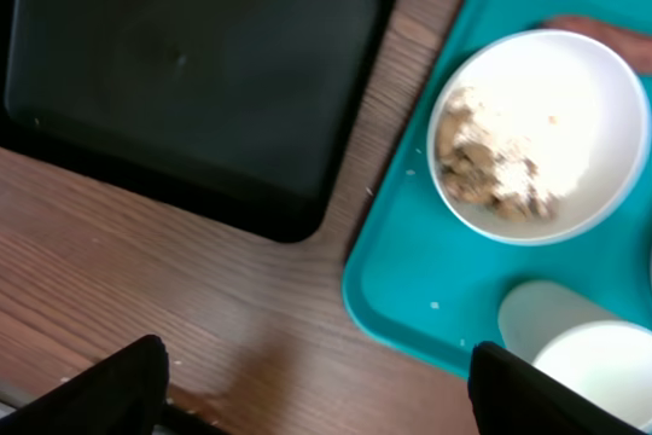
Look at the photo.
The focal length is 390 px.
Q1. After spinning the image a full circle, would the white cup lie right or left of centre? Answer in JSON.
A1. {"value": "right"}

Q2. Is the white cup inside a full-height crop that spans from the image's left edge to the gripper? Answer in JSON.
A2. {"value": "no"}

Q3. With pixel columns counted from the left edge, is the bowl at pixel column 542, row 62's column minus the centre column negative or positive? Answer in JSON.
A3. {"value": "positive"}

